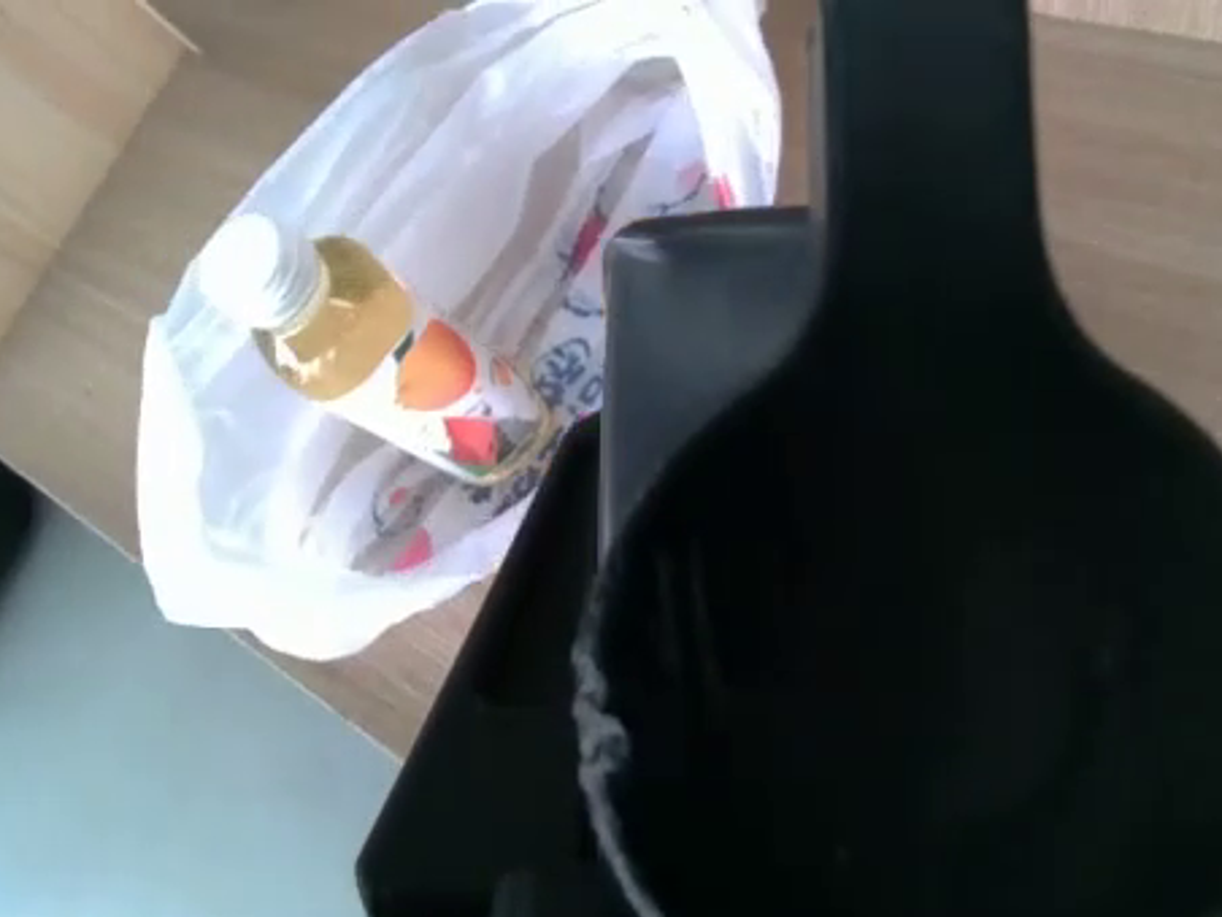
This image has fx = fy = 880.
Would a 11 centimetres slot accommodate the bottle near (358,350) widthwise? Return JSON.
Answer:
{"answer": true}
